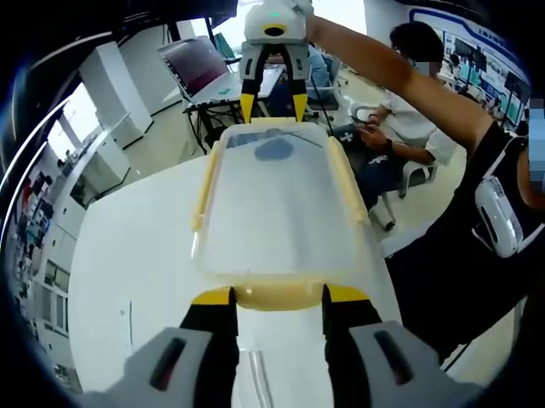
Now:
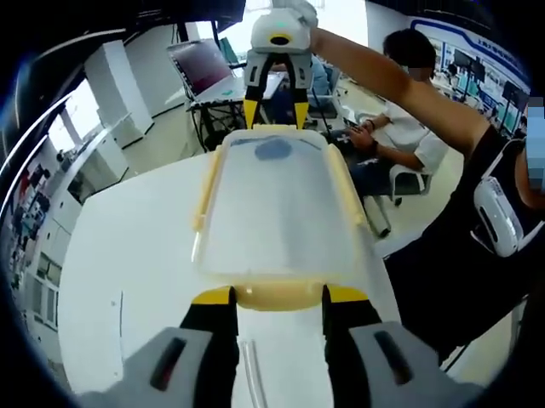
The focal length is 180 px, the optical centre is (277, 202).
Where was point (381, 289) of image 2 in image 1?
[382, 289]
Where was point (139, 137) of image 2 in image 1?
[139, 136]
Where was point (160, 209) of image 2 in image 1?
[162, 214]
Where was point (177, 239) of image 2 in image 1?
[181, 244]
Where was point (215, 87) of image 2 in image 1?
[212, 86]
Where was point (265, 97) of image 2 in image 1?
[263, 92]
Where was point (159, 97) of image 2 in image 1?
[156, 96]
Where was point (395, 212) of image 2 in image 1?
[400, 205]
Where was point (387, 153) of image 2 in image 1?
[389, 146]
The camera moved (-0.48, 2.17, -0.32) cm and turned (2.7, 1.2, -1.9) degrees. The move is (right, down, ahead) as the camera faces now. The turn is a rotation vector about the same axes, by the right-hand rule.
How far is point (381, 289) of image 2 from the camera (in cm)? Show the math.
In image 1: (382, 289)
Lens distortion: too large to triangulate
Estimated depth ~ 23.8 cm
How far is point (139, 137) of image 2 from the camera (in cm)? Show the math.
In image 1: (139, 136)
Lens distortion: too large to triangulate
Estimated depth ~ 282.3 cm
